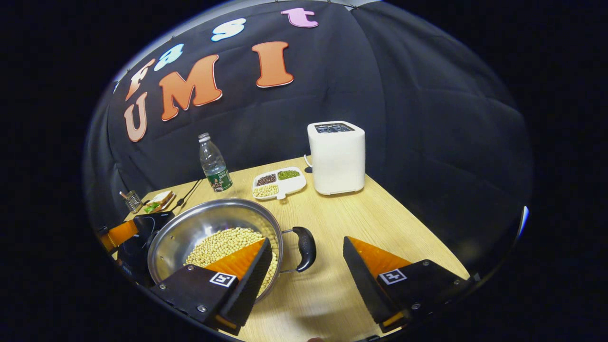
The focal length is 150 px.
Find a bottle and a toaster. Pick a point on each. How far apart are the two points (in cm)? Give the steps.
Bottle: pixel (212, 159), depth ≈ 33.2 cm
Toaster: pixel (336, 138), depth ≈ 30.2 cm
Offset in the image plane ≈ 30.1 cm
Depth offset = 33.2 − 30.2 = 3.0 cm
Distance = √(offset in the image plane² + depth offset²) = √(30.1² + 3.0²) = 30.2 cm
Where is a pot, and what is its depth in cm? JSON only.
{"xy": [222, 214], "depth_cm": 28.2}
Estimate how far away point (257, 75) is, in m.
0.529
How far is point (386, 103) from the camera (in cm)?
63.0
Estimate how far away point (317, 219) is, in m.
0.301
